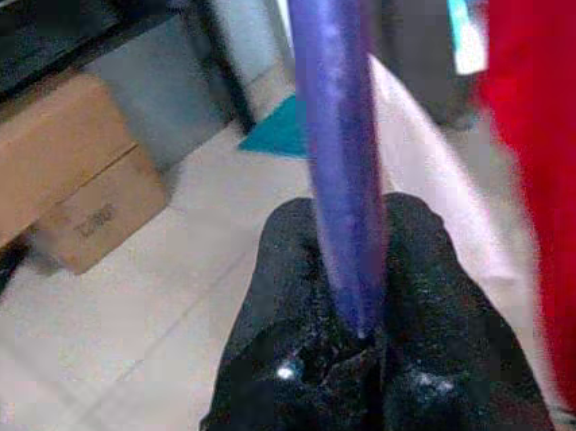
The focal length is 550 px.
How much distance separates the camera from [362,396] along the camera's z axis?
6.3 cm

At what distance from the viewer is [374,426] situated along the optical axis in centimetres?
6.5

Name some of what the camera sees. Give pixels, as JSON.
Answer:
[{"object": "purple hanger", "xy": [327, 92]}]

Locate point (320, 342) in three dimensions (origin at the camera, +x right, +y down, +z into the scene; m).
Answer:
(0.004, 0.014, 0.062)

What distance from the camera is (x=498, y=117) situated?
1.609 ft

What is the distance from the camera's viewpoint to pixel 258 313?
0.223 ft

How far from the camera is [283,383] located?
0.059 m

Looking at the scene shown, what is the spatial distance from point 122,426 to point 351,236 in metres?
1.096

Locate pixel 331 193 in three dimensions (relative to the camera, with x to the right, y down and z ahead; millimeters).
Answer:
(5, -3, 60)

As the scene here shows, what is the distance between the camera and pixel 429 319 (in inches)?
2.43

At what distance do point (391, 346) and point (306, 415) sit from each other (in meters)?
0.012

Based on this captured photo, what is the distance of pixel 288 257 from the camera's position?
7.4 cm

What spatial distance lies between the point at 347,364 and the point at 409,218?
0.025 meters

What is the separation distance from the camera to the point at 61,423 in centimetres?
108.6
